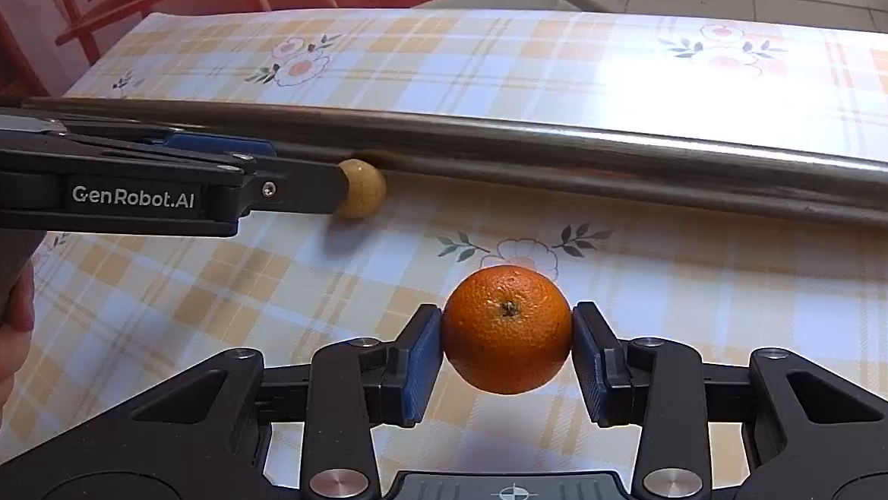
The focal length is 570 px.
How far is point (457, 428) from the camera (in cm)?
17.8
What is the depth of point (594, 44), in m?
0.322
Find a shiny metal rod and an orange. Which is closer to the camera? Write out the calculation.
Shiny metal rod: at (531, 155), depth ≈ 23.0 cm
Orange: at (505, 326), depth ≈ 13.2 cm
Compare the depths: 13.2 < 23.0
Answer: orange
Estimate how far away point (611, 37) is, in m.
0.325
